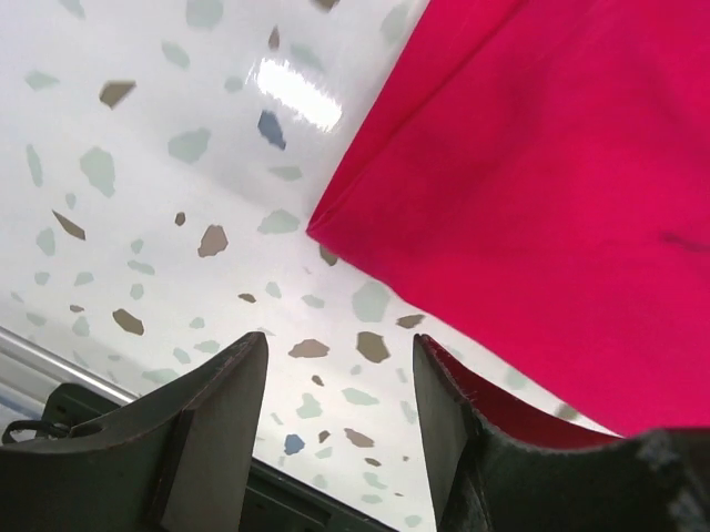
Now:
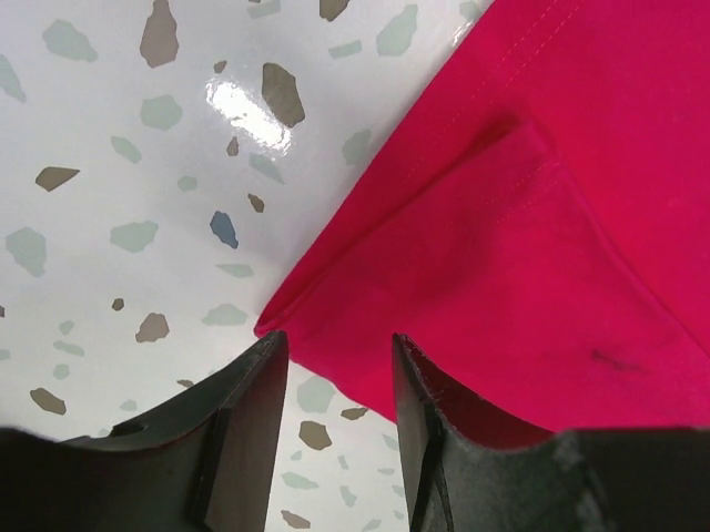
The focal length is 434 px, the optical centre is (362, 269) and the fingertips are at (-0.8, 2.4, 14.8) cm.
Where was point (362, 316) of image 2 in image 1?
[409, 210]
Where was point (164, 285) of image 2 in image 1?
[220, 195]
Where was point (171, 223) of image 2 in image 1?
[222, 128]
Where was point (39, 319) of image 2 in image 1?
[113, 240]
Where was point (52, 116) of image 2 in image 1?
[109, 30]
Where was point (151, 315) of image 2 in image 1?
[210, 227]
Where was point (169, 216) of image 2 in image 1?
[220, 121]
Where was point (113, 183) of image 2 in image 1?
[167, 92]
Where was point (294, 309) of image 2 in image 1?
[340, 211]
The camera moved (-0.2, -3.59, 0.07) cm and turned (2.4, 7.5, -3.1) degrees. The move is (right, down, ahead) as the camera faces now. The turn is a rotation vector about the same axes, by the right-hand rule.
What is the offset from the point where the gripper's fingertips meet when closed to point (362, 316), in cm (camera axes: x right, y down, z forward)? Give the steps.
In image 1: (409, 210)
Lens distortion: small
With the camera's turn undone = (409, 210) rotated by (-2.4, -7.5, 3.1) degrees = (355, 230)
Shift in y = 230 - 316 = -86 px
Pixels from centre = 230 - 269 = -39 px
Depth = (focal length * move down - pixels from centre * move ahead) / shift = (434 * (-3.59) - (-39) * 0.07) / (-86) = (-1558.06 - (-2.73)) / (-86) = -1555.33 / (-86) = 18.1 cm
Right of the camera = (x - centre x) * depth / focal length = (362 - 362) * 18.1 / 434 = 0.0 cm
Down from the camera = (y - centre y) * depth / focal length = (316 - 269) * 18.1 / 434 = 2.0 cm
Offset = (right, down, depth) - fingertips = (0.0, 2.0, 18.1) - (-0.8, 2.4, 14.8) = (0.8, -0.4, 3.3) cm
Between the fingers? no
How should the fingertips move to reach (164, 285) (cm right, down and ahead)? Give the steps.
In image 1: (220, 195)
Lens distortion: small
With the camera's turn undone = (220, 195) rotated by (-2.4, -7.5, 3.1) degrees = (159, 201)
Shift in y = 201 - 285 = -84 px
Pixels from centre = 201 - 269 = -68 px
Depth = (focal length * move down - pixels from centre * move ahead) / shift = (434 * (-3.59) - (-68) * 0.07) / (-84) = (-1558.06 - (-4.76)) / (-84) = -1553.3 / (-84) = 18.5 cm
Right of the camera = (x - centre x) * depth / focal length = (164 - 362) * 18.5 / 434 = -8.4 cm
Down from the camera = (y - centre y) * depth / focal length = (285 - 269) * 18.5 / 434 = 0.7 cm
Offset = (right, down, depth) - fingertips = (-8.4, 0.7, 18.5) - (-0.8, 2.4, 14.8) = (-7.6, -1.7, 3.7) cm
Between the fingers? no
